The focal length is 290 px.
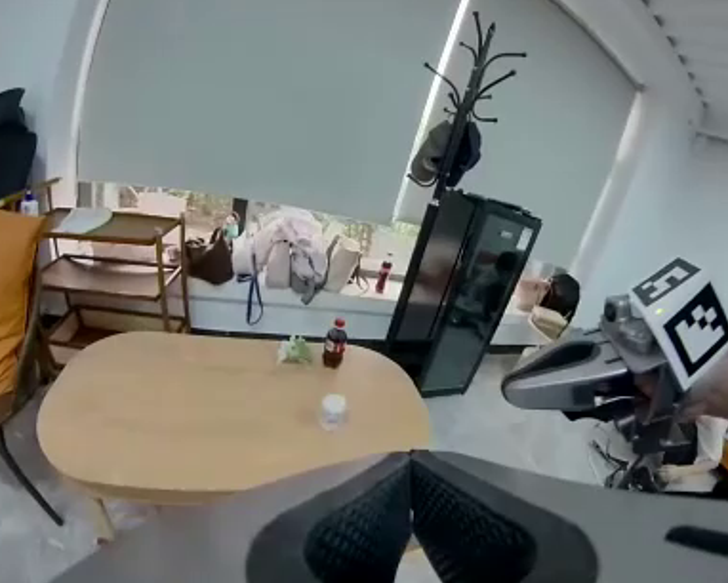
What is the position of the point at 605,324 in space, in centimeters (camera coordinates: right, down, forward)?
(21.5, 2.9, 20.4)

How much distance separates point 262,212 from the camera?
59.20 inches

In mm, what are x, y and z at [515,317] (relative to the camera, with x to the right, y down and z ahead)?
(1096, 183, 1903)

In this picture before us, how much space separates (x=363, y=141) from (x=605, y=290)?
2107mm

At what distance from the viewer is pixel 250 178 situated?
1.36 meters

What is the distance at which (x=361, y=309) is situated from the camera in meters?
1.58

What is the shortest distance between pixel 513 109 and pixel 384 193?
37.53 inches

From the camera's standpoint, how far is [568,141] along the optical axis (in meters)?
1.58

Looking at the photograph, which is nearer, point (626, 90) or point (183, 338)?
point (183, 338)

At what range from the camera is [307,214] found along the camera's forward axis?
1.66 m

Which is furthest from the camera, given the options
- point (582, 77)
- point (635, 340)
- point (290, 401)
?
point (582, 77)

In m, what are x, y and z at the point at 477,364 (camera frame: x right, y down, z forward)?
(0.605, 0.397, 1.437)

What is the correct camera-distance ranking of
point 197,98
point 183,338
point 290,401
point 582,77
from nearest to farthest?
point 290,401, point 183,338, point 197,98, point 582,77

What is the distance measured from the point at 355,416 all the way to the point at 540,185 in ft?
6.20

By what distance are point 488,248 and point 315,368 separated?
845 millimetres

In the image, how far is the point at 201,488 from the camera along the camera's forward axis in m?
0.44

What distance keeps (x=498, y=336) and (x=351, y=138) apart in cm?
162.6

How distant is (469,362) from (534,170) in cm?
133.6

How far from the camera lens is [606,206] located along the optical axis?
1.83 m

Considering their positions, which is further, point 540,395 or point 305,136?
point 305,136

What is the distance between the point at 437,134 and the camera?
1035 mm

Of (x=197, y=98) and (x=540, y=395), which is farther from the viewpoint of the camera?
(x=197, y=98)

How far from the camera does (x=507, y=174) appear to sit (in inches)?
63.00
